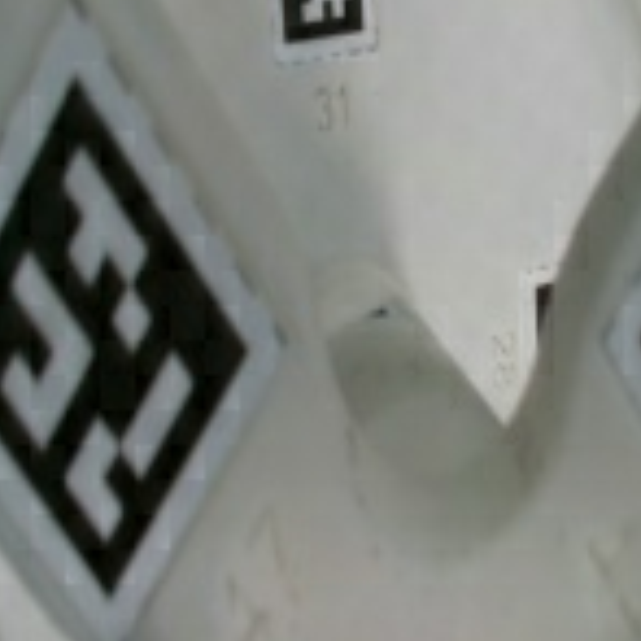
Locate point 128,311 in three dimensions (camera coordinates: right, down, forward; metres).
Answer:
(-0.017, 0.000, 0.063)

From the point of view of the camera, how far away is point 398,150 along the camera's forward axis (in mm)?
180

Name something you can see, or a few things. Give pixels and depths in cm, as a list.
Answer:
- disc (438, 150): 18.0 cm

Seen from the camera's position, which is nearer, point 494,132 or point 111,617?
point 111,617

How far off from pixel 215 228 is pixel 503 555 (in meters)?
0.034

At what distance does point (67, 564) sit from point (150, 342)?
15 millimetres

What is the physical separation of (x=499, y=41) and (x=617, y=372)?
127 mm

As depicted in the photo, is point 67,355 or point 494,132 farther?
point 494,132

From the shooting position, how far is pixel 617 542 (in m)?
0.067

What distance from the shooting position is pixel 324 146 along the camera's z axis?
179 millimetres

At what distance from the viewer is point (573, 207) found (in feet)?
0.606

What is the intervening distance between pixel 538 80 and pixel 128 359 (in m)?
0.144

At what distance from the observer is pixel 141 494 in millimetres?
66

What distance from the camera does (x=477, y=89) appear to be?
18.0cm

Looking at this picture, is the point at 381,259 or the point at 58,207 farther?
the point at 381,259

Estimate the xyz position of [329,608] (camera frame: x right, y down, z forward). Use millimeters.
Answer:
(1, 17, 70)

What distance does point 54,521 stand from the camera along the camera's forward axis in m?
0.066

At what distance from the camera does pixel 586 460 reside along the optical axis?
65 millimetres
